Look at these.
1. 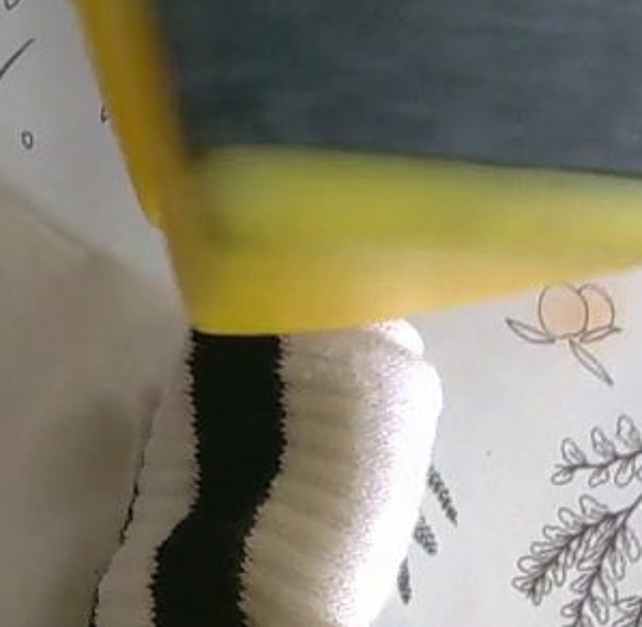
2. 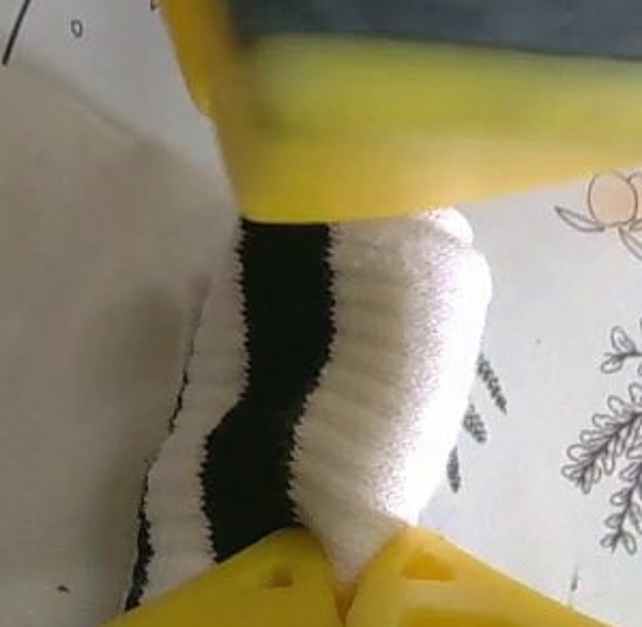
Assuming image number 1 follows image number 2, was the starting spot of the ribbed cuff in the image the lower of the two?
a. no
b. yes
a
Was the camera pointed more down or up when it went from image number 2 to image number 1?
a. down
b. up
b
